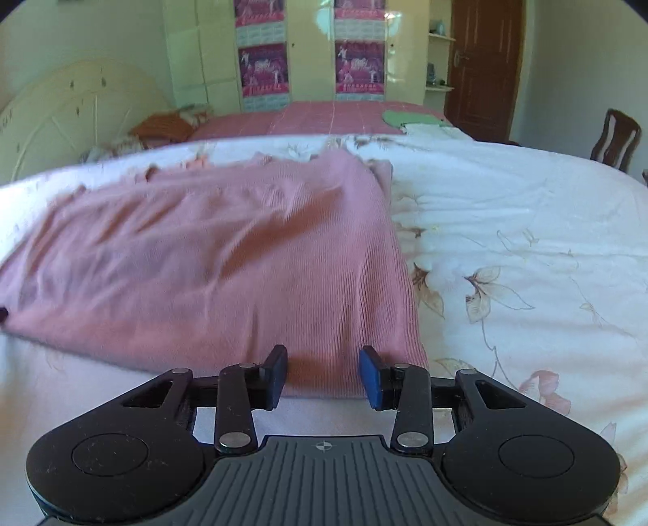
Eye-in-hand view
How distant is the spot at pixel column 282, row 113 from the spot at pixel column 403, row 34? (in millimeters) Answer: 1264 mm.
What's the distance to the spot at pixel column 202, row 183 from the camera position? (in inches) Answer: 12.5 in.
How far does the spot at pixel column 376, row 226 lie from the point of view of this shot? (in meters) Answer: 0.218 m.
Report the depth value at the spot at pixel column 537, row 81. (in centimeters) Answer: 194.7 cm.
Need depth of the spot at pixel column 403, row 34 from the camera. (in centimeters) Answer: 168.2 cm.
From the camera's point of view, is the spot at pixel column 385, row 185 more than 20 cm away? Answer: Yes.
